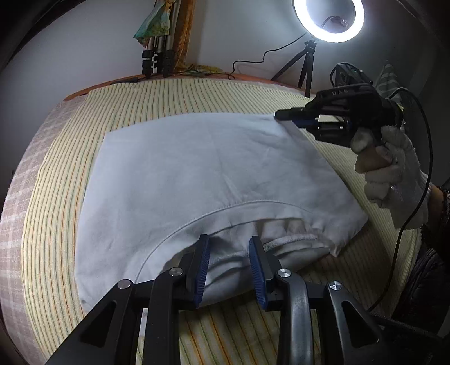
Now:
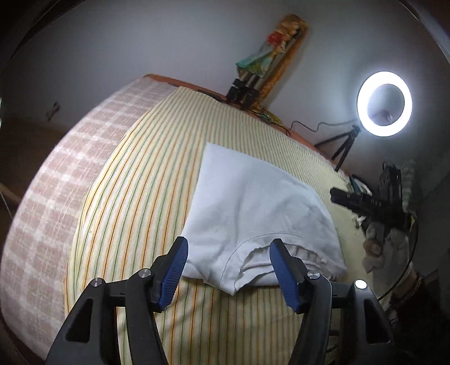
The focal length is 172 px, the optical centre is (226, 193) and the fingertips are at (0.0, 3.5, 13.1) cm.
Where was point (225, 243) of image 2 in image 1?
[125, 259]
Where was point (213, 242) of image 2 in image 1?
[106, 266]
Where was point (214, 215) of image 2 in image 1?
[98, 226]
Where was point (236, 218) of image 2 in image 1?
[135, 216]
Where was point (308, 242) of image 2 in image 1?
[279, 204]
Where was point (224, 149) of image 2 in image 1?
[124, 129]
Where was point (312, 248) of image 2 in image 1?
[290, 212]
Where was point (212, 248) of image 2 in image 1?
[107, 275]
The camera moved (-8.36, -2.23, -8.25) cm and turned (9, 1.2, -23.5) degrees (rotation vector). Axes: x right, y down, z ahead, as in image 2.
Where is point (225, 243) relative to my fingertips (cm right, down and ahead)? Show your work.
In image 1: (125, 259)
Lens distortion: too large to triangulate
Depth ≈ 17.9 cm
Right of the camera = (x - centre x) · depth / focal length = (225 - 226) · 17.9 / 172 = -0.1 cm
Down from the camera = (y - centre y) · depth / focal length = (243 - 193) · 17.9 / 172 = 5.2 cm
From the fingertips = (right, down, depth) - fingertips = (-0.1, 5.2, 17.9) - (0.0, 3.5, 13.1) = (-0.1, 1.7, 4.8) cm
Would closing now pinch that exact spot? no
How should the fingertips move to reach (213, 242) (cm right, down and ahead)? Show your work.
In image 1: (106, 266)
Lens distortion: too large to triangulate
Depth ≈ 17.5 cm
Right of the camera ≈ -1.4 cm
Down from the camera ≈ 5.2 cm
From the fingertips = (right, down, depth) - fingertips = (-1.4, 5.2, 17.5) - (0.0, 3.5, 13.1) = (-1.4, 1.7, 4.4) cm
Would closing now pinch that exact spot? no
